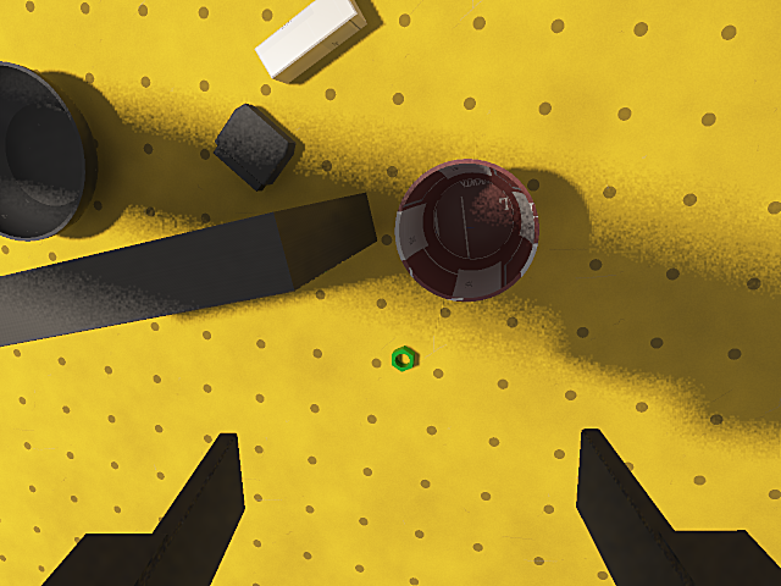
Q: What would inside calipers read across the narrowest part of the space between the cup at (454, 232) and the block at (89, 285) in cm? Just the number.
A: 2.5
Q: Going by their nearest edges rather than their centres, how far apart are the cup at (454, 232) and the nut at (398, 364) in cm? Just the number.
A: 6.0
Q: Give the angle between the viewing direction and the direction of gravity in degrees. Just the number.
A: 19
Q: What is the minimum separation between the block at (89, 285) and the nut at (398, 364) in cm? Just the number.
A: 6.4
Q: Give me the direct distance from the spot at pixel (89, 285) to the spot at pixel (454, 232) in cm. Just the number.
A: 17.7
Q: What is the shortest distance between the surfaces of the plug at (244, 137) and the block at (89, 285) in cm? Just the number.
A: 1.4
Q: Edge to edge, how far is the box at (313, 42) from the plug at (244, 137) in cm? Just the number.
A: 2.2
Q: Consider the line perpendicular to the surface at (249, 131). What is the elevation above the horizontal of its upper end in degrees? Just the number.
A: 90
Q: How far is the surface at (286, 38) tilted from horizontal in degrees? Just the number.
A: 0
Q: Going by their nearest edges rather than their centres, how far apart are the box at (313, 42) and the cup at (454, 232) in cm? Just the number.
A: 8.8
